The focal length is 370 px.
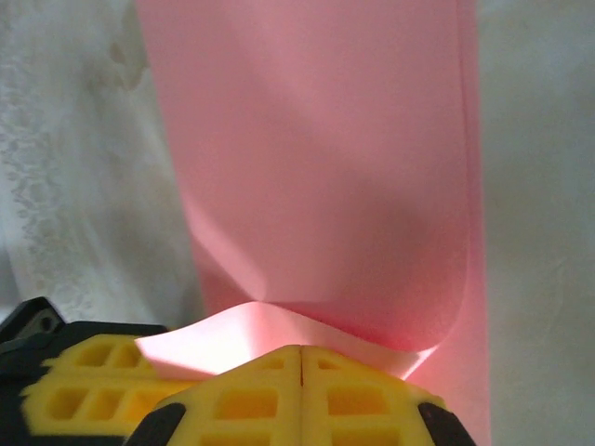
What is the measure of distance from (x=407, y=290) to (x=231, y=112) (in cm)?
6.7

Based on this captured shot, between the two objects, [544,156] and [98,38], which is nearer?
[544,156]

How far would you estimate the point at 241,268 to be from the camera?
0.114 metres

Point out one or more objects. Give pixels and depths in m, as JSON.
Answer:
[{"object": "paper", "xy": [307, 186], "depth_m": 0.088}]

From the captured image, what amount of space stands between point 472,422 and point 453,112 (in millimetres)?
61

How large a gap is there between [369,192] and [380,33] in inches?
1.20

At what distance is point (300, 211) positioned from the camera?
0.299 ft

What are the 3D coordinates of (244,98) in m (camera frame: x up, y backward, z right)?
(0.034, -0.098, -0.014)

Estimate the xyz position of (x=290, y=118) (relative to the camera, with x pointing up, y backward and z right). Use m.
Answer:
(0.026, -0.088, -0.002)

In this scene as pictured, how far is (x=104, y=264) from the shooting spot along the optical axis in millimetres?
216

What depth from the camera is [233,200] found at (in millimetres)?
110

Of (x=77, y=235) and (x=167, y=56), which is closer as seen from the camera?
(x=167, y=56)

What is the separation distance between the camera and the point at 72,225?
24.7 cm

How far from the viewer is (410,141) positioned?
2.70 inches

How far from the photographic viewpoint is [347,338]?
8.6 centimetres

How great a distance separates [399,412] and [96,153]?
0.187m

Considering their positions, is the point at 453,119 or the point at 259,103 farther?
the point at 259,103

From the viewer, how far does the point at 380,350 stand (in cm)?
8.1
